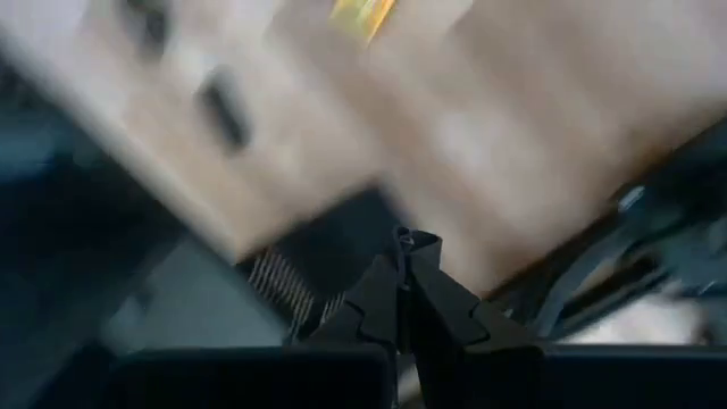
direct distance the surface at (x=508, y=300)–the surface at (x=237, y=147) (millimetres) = 284
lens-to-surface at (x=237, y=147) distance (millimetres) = 334
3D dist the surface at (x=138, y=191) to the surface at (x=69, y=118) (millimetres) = 88
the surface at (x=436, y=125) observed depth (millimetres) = 305
